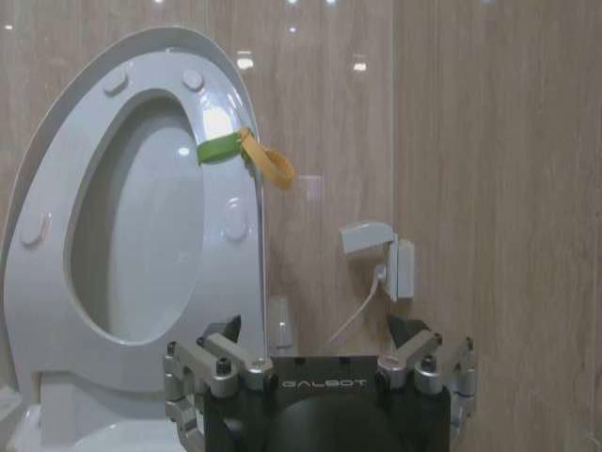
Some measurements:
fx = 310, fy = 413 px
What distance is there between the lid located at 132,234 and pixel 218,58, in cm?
27.1 cm

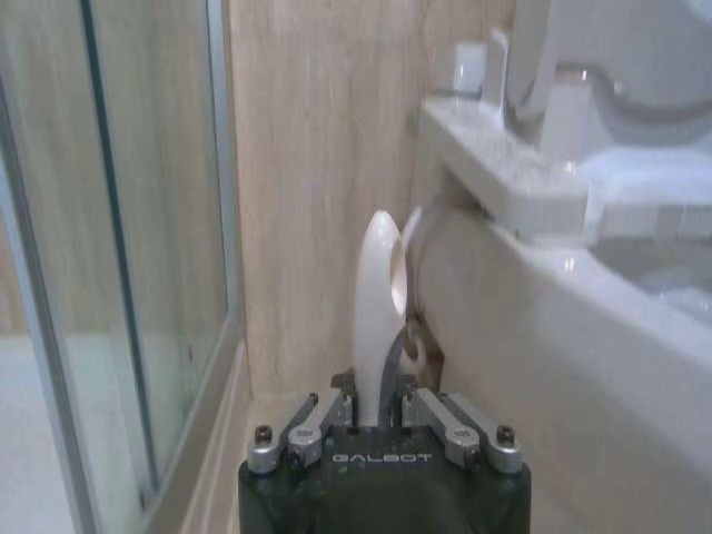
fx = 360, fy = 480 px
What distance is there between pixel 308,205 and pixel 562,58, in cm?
46.0 cm

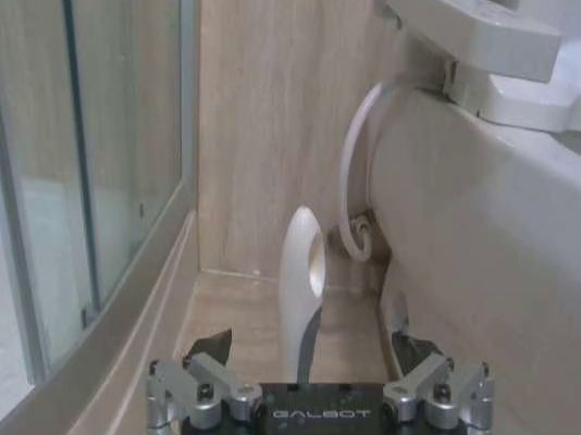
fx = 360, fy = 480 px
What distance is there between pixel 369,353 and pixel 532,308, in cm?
41.4 cm

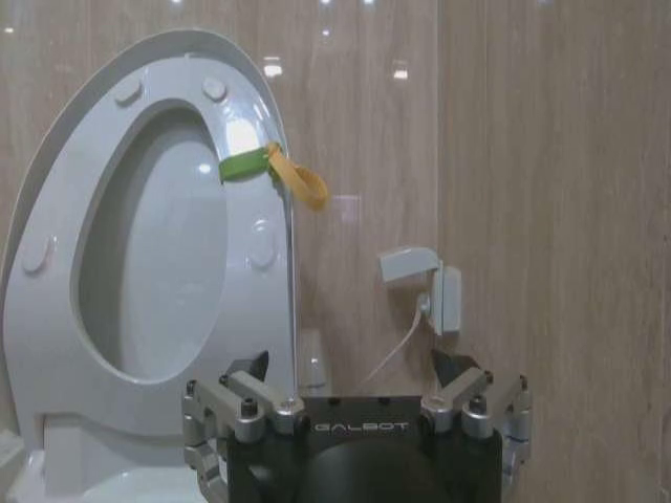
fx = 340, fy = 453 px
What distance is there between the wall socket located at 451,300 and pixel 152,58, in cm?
61.4 cm

